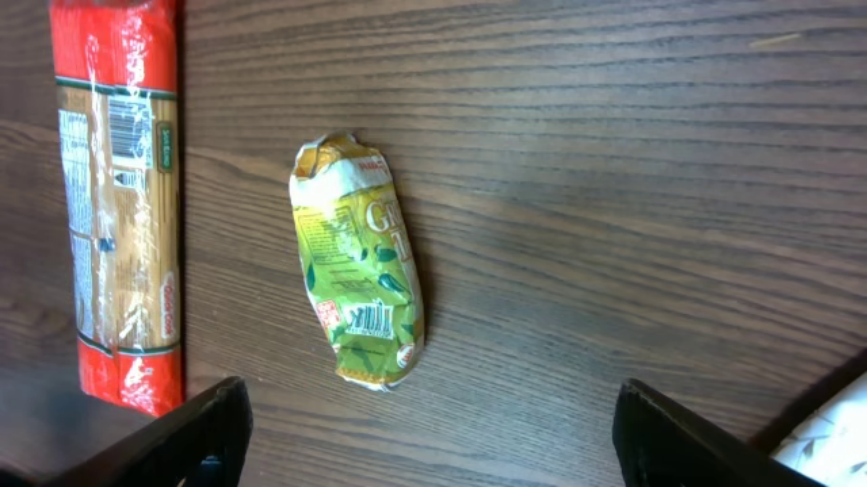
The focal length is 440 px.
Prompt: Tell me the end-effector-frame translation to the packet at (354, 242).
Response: 3.8cm to the left; 2.0cm down; 12.7cm forward

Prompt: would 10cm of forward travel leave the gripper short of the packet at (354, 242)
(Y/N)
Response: Y

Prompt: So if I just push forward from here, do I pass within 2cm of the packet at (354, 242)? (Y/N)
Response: N

